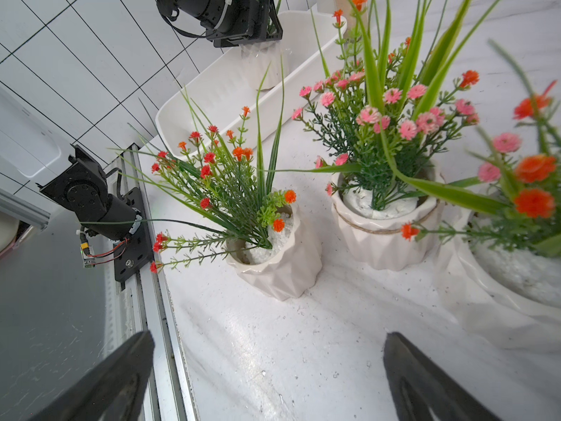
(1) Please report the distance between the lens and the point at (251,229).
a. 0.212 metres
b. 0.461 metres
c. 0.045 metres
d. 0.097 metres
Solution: a. 0.212 metres
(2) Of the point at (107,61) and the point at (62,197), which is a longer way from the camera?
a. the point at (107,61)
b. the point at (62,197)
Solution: a. the point at (107,61)
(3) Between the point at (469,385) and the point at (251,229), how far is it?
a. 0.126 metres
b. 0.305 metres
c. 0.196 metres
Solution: c. 0.196 metres
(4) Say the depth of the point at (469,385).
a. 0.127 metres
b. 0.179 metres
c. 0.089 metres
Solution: b. 0.179 metres
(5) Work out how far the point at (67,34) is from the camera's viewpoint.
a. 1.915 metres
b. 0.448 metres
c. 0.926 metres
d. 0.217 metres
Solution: b. 0.448 metres
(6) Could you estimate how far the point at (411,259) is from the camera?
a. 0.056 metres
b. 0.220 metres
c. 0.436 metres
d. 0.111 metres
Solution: b. 0.220 metres
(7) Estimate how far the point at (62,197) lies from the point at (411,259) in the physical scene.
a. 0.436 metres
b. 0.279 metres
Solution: a. 0.436 metres
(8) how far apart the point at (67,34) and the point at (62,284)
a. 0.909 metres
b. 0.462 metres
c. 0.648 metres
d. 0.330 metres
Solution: b. 0.462 metres
